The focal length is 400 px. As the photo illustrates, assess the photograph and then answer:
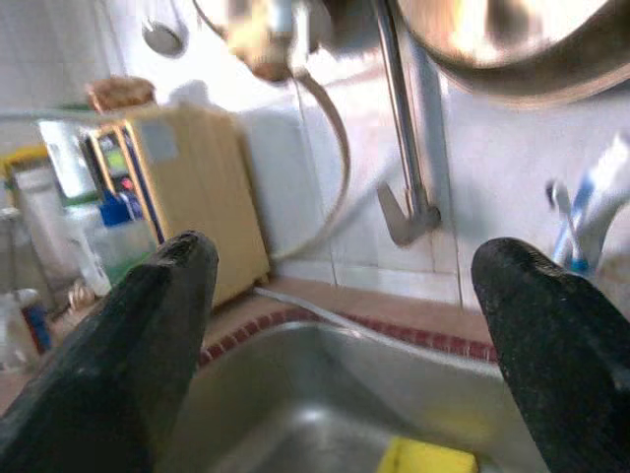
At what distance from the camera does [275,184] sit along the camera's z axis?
23.98 inches

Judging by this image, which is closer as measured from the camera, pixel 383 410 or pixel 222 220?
pixel 383 410

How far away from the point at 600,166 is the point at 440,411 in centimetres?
27.9

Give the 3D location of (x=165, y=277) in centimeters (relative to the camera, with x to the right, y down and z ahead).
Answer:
(-2.7, 0.8, 7.2)

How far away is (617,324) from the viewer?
6.2 cm

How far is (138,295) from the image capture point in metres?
0.066

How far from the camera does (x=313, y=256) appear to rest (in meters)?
0.601

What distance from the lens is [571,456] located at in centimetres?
6.6

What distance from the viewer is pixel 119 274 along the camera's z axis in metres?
0.439

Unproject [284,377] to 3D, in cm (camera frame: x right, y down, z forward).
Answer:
(-3.9, 19.5, 52.7)

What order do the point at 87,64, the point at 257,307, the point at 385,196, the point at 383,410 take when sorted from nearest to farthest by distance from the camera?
the point at 385,196 < the point at 383,410 < the point at 257,307 < the point at 87,64

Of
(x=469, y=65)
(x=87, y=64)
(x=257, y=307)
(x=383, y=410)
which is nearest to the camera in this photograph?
(x=469, y=65)

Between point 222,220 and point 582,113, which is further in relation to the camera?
point 222,220

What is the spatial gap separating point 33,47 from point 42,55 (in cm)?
2.1

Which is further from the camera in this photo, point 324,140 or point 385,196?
point 324,140

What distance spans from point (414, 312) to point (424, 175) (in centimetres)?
16.1

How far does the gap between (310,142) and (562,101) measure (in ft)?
0.993

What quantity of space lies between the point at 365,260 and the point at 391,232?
137mm

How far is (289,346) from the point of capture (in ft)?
1.713

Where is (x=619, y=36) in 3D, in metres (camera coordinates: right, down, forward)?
(0.192, -0.122, 0.248)

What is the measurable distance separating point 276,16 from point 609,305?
0.244m

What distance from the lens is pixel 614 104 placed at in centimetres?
31.2

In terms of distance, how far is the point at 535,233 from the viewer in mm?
381
